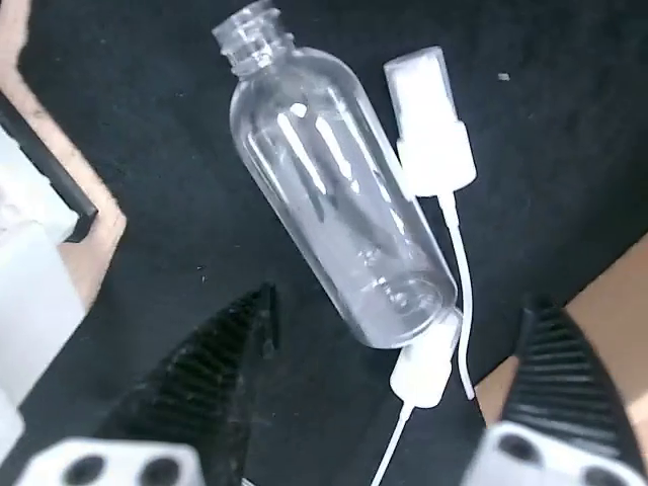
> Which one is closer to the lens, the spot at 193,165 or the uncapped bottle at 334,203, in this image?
the uncapped bottle at 334,203
